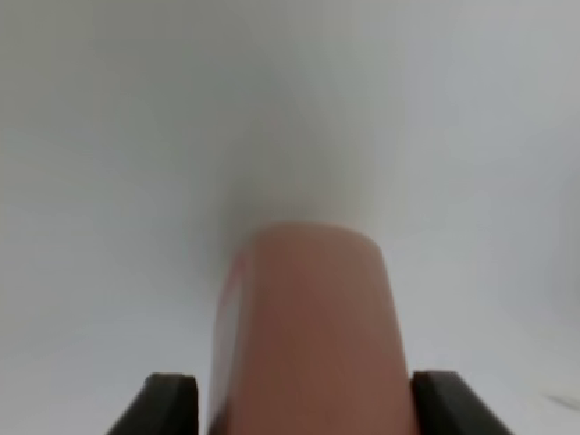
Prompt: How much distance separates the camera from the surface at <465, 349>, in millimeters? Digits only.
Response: 185

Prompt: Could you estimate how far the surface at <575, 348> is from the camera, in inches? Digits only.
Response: 7.2

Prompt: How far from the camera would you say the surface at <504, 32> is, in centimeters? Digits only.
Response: 15.8

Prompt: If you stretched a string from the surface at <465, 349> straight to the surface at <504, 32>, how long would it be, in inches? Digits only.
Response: 2.7

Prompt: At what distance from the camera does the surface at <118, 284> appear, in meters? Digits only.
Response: 0.179

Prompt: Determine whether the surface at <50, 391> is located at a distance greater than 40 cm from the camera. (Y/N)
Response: N

